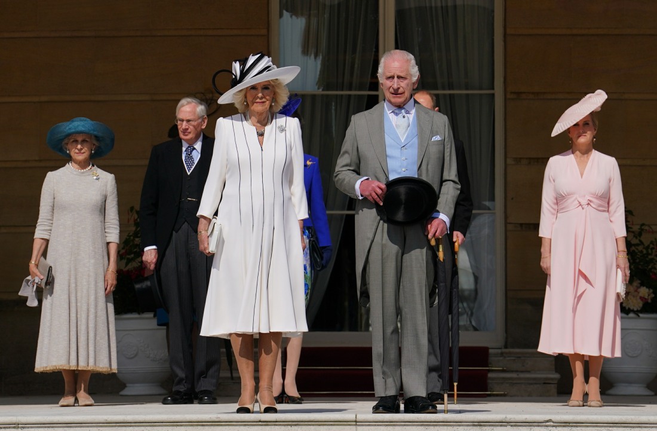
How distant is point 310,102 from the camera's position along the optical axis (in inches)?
737

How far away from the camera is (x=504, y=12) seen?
18.2 m

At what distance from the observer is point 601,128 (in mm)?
17969

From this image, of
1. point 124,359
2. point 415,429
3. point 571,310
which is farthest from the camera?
point 124,359

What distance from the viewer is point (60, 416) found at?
10.8 metres

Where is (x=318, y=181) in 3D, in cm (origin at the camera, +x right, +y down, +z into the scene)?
(-6, -21, 1441)

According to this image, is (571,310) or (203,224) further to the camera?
(571,310)

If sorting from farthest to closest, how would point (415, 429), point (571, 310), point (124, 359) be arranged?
point (124, 359)
point (571, 310)
point (415, 429)

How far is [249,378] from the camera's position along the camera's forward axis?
1106 cm

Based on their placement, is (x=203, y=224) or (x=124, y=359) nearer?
(x=203, y=224)

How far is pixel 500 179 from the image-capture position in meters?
18.2

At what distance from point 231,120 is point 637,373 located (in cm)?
596

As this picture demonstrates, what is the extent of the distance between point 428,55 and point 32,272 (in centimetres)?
561

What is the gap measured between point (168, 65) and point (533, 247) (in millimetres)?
3127

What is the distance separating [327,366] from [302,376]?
1.32 ft

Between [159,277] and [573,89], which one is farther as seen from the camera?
[573,89]

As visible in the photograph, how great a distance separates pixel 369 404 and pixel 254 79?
324cm

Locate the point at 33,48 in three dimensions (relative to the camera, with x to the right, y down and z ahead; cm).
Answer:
(-228, -129, 1848)

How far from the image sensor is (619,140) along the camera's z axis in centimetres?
1791

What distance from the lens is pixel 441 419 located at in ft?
34.0

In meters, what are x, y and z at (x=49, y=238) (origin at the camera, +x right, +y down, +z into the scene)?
(-1.66, 0.13, 14.20)

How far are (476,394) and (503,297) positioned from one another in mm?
1675

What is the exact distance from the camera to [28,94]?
1844cm
